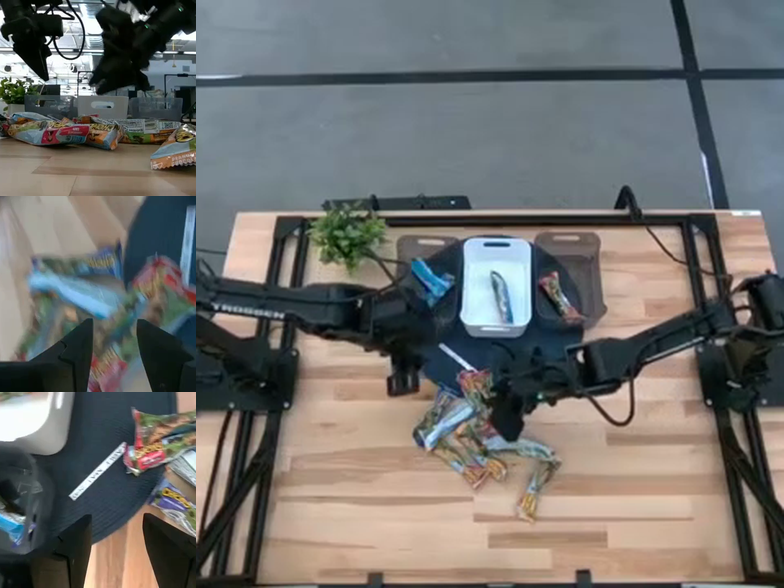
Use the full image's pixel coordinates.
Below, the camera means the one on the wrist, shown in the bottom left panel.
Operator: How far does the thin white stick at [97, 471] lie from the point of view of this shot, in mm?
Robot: 223 millimeters
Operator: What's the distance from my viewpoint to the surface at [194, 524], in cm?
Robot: 19 centimeters
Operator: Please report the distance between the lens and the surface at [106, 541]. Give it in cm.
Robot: 22 centimeters
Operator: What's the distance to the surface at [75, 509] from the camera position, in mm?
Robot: 221 millimeters
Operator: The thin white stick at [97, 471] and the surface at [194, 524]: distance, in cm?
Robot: 13 centimeters
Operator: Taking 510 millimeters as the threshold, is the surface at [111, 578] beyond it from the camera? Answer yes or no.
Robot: no
